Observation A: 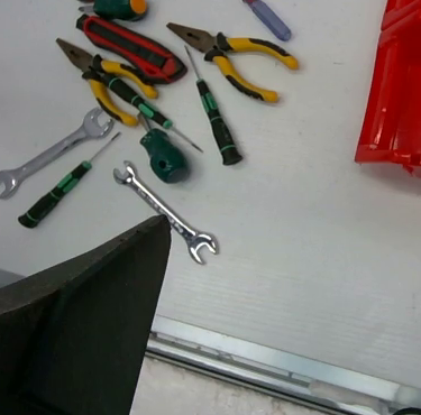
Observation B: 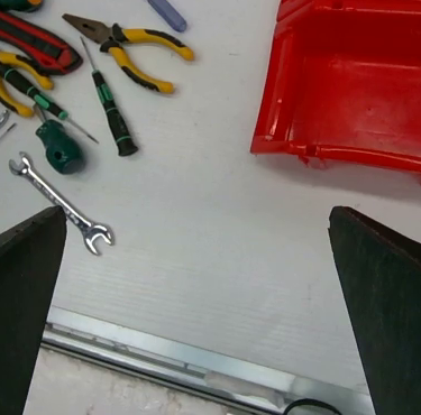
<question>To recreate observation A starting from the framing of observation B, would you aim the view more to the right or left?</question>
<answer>left</answer>
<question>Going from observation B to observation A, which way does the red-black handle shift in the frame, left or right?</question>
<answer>right</answer>
